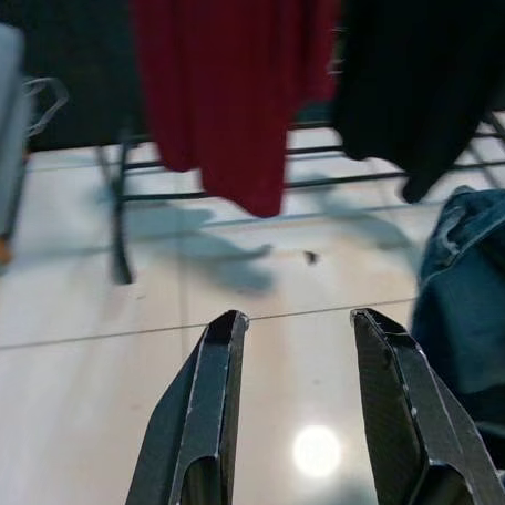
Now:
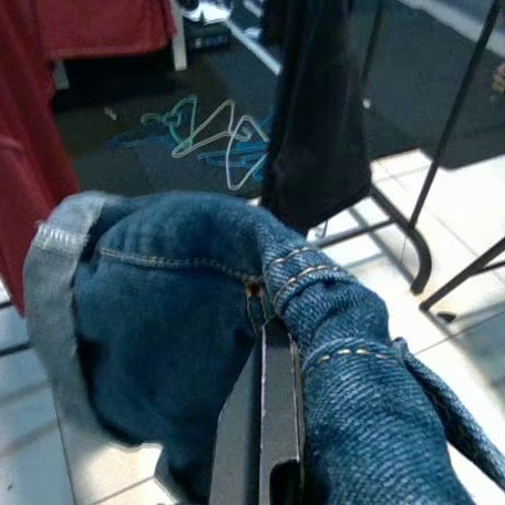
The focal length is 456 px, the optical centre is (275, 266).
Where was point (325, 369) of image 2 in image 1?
on the gripper
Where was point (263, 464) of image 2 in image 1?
on the gripper
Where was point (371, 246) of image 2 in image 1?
[485, 185]
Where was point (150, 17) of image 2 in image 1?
out of view
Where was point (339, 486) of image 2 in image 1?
on the gripper
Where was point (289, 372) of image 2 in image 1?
on the gripper
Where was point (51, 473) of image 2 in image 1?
[170, 296]
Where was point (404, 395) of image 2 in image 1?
on the gripper
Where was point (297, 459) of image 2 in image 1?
on the gripper
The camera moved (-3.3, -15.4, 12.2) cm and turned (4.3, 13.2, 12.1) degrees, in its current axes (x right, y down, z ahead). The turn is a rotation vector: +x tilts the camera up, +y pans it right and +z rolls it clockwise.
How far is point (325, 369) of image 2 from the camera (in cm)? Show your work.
Match in image 1: it moves with the camera, so can't triangulate
Depth by eye ≈ 8.0 cm
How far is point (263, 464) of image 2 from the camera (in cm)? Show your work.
Match in image 1: it moves with the camera, so can't triangulate
Depth by eye ≈ 6.7 cm
